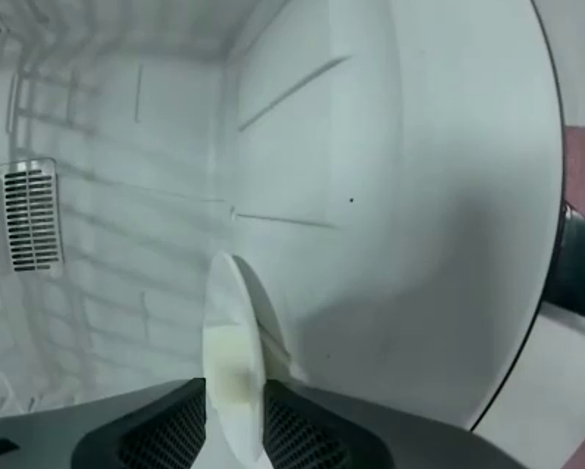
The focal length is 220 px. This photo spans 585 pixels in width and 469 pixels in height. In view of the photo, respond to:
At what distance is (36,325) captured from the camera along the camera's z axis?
10.8cm

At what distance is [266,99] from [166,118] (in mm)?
97

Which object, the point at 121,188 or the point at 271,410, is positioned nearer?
the point at 271,410

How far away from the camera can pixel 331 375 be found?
8.1cm

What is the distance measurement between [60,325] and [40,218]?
0.104m

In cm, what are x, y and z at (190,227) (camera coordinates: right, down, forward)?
(-9.1, -0.9, 18.8)

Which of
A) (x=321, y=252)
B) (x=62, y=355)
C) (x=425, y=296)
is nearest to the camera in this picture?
(x=425, y=296)

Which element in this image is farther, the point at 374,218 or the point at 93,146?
the point at 93,146

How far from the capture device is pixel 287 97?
11.6 cm

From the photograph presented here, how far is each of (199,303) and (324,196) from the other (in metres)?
0.170

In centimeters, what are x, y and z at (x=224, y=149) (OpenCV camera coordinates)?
(-5.7, -7.6, 18.8)

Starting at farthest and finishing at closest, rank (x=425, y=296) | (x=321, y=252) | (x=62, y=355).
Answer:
(x=62, y=355) > (x=321, y=252) > (x=425, y=296)

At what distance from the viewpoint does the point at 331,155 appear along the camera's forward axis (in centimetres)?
9.2

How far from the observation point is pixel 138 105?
0.152 meters

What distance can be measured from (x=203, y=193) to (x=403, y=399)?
19.8cm

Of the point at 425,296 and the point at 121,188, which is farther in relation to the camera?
the point at 121,188

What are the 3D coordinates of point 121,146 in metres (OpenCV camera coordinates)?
(-0.136, -0.081, 0.149)

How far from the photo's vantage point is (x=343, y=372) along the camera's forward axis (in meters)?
0.078

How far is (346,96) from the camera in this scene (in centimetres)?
8.5

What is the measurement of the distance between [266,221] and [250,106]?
8.7 centimetres

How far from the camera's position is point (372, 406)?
0.062m

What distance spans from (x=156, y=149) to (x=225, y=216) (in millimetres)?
85

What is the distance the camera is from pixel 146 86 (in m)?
0.153
